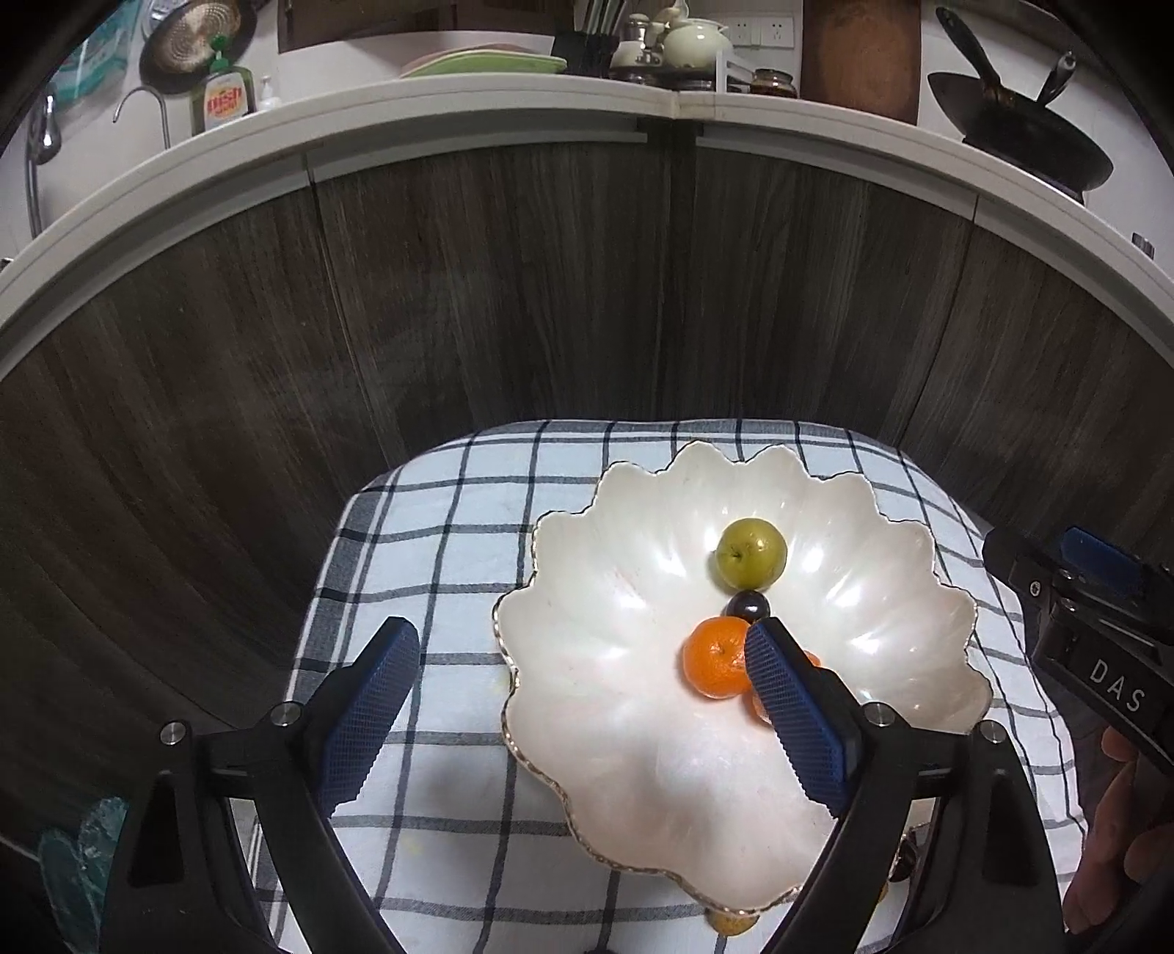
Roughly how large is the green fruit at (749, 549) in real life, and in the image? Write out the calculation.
True size ≈ 4.7 cm
Edges: (749, 517), (749, 591)
Size in the image = 591 − 517 = 74 px
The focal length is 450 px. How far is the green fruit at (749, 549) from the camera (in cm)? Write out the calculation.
Distance from the camera = focal length × true size / size in the image = 450 × 4.7 / 74 = 28.6 cm
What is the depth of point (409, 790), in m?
0.20
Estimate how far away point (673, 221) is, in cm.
52.5
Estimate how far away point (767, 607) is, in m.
0.26
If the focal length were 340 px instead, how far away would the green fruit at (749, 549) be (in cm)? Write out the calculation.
Distance from the camera = focal length × true size / size in the image = 340 × 4.7 / 74 = 21.6 cm
